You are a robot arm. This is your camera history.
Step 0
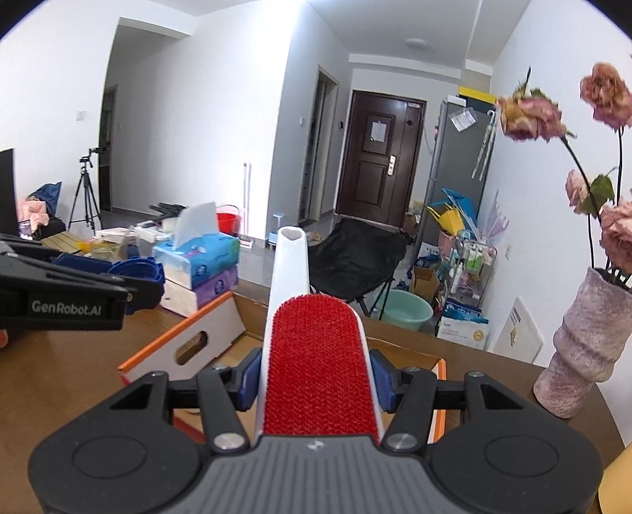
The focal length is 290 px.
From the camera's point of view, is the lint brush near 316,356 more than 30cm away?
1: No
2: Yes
1
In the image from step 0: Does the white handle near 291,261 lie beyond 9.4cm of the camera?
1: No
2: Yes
2
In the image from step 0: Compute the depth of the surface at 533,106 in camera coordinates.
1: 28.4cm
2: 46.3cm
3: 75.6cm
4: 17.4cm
4
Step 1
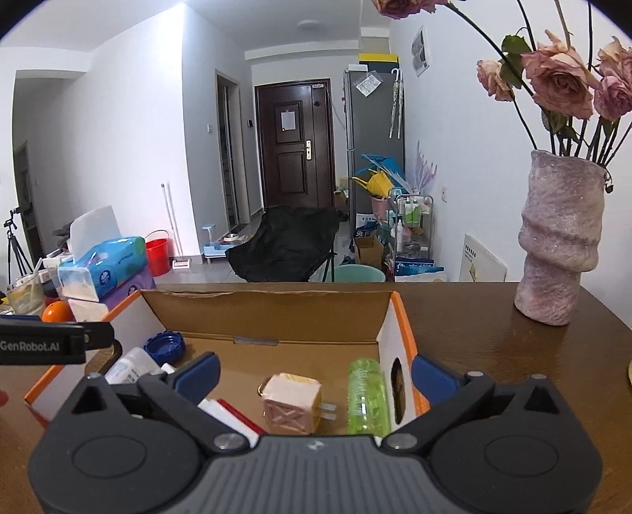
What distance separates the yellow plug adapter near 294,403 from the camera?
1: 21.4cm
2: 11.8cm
1
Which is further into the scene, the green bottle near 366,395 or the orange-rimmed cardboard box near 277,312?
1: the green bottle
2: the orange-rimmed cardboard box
2
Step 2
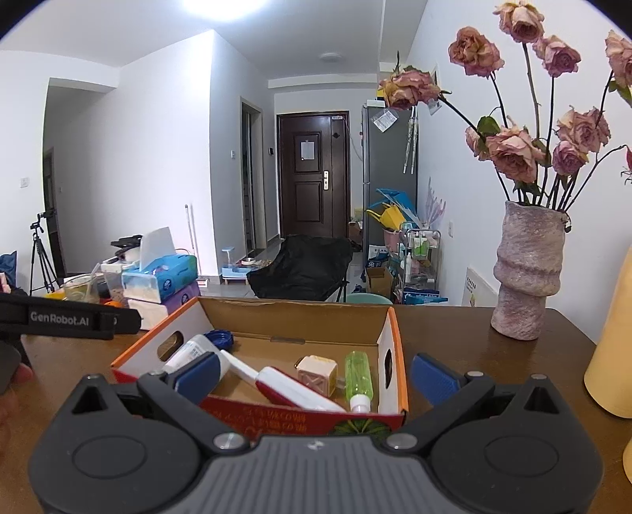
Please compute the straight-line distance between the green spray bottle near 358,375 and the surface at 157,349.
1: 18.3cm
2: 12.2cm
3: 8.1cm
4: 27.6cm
4
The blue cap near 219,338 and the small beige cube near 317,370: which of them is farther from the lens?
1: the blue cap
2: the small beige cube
1
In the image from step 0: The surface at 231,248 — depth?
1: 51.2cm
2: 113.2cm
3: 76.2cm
1
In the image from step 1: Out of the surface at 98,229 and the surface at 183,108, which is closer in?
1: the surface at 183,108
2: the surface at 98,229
2
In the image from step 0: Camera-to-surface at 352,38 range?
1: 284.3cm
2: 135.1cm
1
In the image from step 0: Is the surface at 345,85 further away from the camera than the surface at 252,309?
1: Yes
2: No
1
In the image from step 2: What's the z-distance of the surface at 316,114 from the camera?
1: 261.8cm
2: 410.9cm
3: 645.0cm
2
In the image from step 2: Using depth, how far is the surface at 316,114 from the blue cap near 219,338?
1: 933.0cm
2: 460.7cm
2
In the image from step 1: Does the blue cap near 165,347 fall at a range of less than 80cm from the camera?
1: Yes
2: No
1
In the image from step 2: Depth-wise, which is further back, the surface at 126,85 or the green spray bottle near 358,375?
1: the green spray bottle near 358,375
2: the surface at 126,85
2
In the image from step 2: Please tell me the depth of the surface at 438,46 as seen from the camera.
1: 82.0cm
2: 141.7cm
2
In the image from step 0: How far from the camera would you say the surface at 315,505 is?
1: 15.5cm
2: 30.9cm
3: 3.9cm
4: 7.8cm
3
